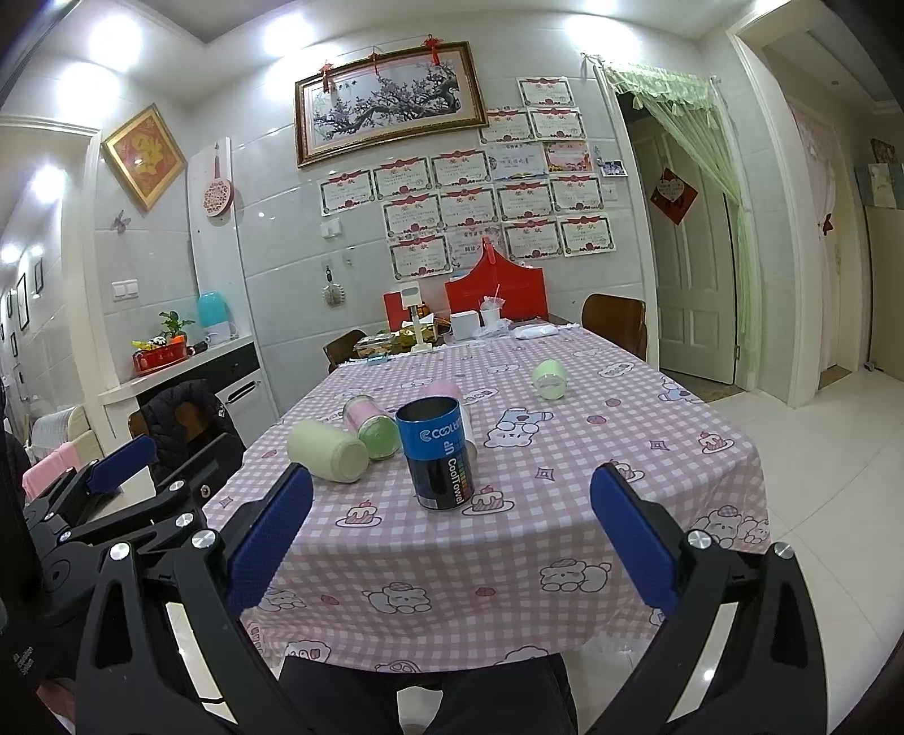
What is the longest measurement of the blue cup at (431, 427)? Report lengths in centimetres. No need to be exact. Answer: It's 12 centimetres long.
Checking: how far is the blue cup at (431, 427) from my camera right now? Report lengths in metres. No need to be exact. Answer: I'd say 0.32 metres.
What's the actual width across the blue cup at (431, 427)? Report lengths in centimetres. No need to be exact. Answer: 6 centimetres or so.
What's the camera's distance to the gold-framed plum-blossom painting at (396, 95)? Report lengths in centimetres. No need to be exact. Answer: The depth is 134 centimetres.
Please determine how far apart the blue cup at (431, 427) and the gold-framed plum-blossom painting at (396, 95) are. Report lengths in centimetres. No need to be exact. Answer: The distance is about 177 centimetres.
